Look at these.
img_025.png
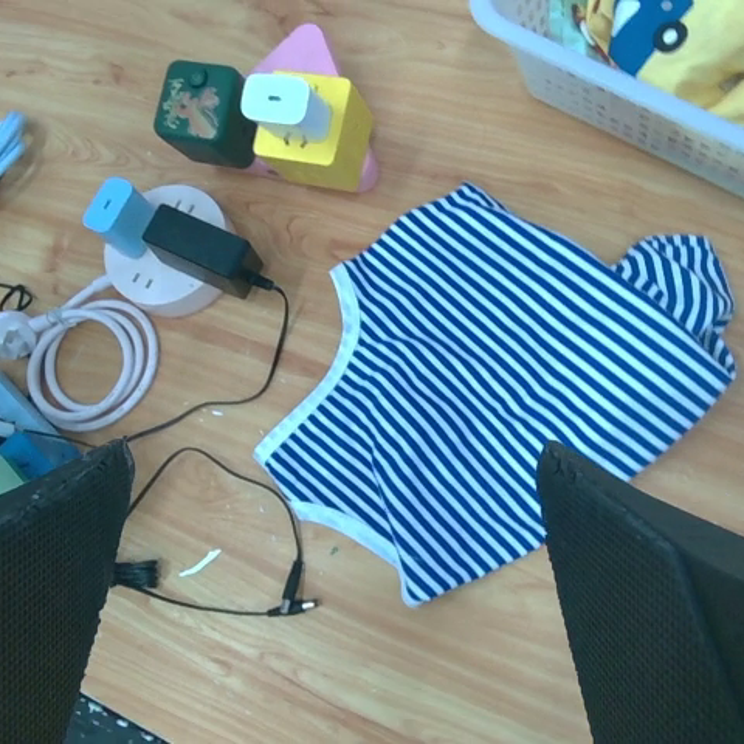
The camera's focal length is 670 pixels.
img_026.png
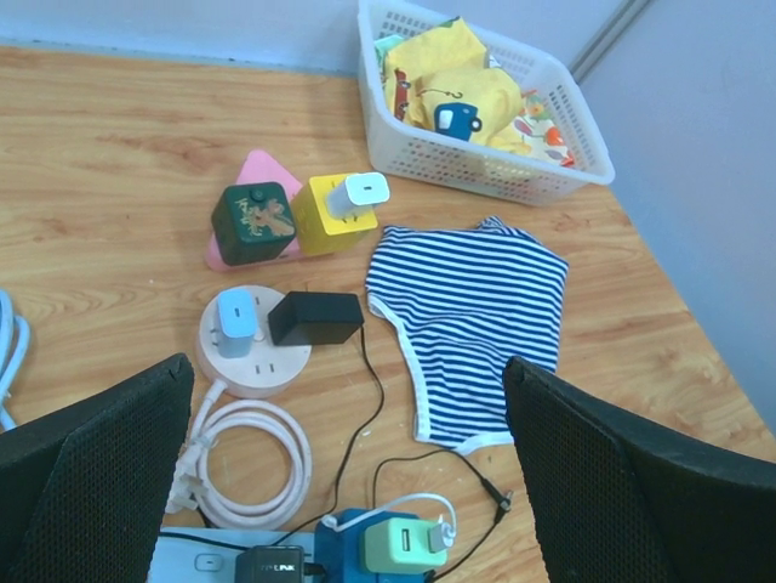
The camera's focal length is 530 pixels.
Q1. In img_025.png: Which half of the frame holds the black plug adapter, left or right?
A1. Left.

